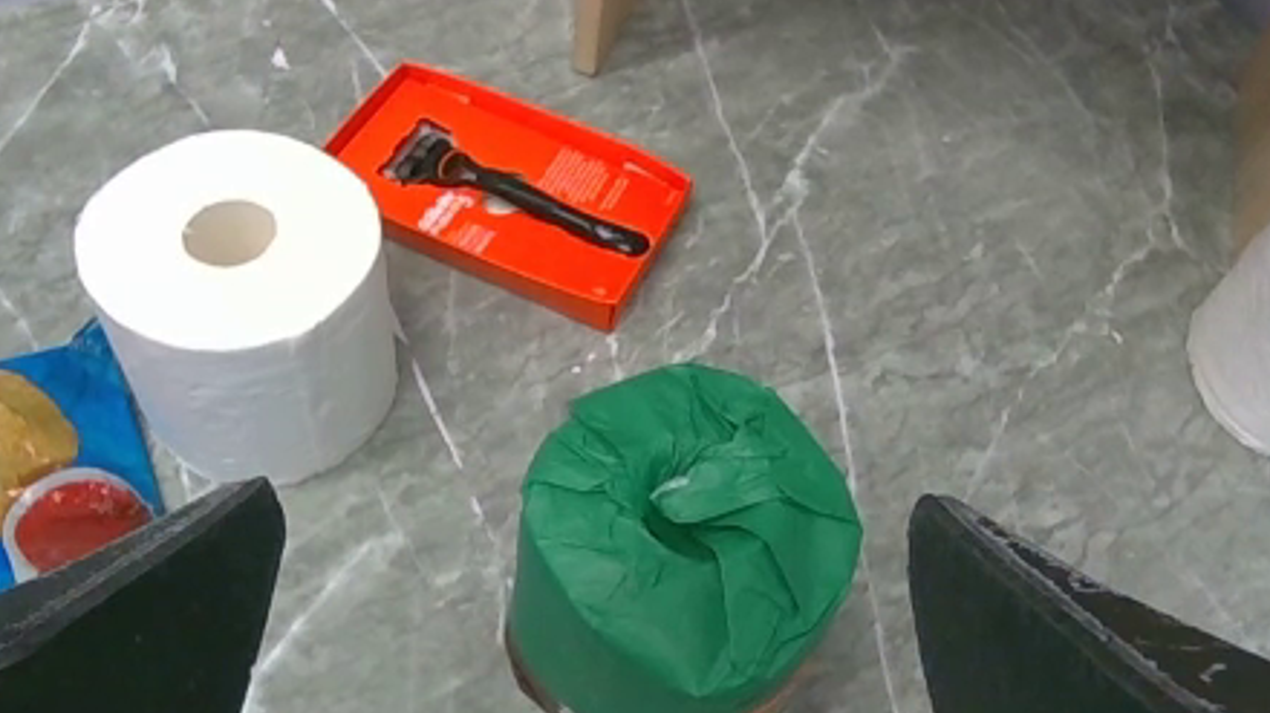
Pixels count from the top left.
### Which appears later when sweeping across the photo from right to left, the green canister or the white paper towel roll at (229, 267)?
the white paper towel roll

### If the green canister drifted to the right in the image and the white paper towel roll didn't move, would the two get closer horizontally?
no

